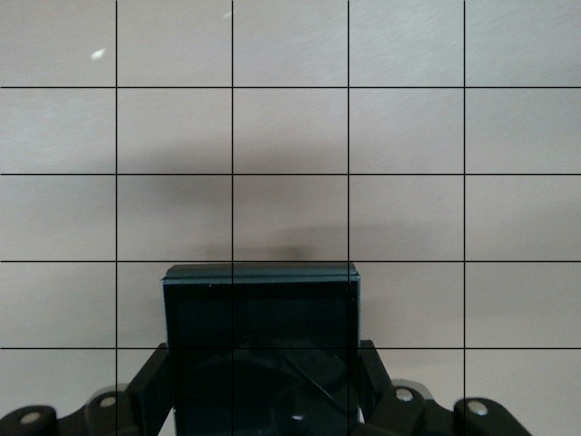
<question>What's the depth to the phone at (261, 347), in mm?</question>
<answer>128 millimetres</answer>
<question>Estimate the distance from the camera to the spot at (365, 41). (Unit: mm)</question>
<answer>160 millimetres</answer>
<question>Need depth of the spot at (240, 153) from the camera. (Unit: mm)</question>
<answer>176 millimetres</answer>
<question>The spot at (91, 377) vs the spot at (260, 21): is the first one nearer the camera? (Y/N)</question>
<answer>N</answer>
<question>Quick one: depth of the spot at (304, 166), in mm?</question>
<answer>176 millimetres</answer>
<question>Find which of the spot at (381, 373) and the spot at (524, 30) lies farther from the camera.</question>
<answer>The spot at (524, 30)</answer>
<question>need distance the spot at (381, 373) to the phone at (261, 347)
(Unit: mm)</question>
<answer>42 millimetres</answer>
